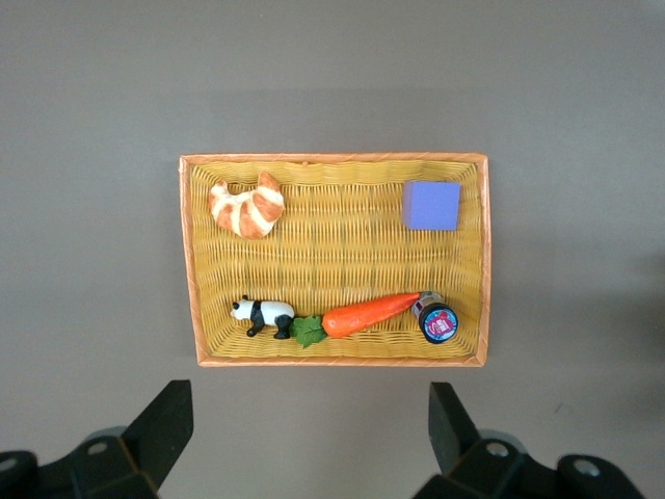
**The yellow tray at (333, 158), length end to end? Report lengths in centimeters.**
39.9

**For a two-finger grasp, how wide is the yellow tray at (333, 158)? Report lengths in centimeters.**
27.8

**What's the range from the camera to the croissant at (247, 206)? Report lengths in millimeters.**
532

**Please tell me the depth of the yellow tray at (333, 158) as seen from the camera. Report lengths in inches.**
20.2

